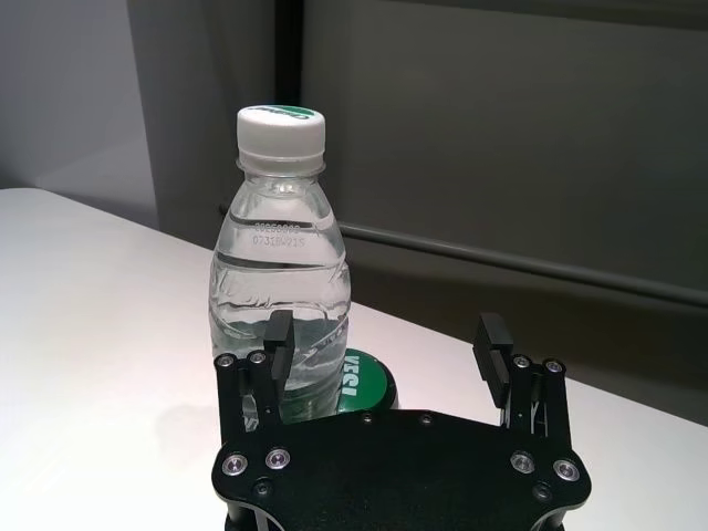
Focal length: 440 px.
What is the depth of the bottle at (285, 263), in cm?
18.1
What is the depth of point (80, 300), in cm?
42.3
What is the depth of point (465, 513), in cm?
9.2
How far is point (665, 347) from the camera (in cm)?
84.9
